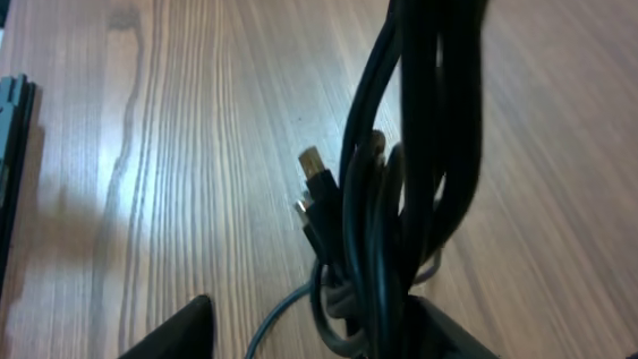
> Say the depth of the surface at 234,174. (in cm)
Around 35.9 cm.
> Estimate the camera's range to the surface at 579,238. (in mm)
Roughly 312 mm.
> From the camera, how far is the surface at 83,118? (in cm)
40.2 cm or so.
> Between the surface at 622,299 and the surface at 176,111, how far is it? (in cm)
Somewhere around 44.2 cm.
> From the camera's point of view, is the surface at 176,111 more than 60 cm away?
no
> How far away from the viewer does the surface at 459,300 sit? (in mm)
297 mm, roughly.
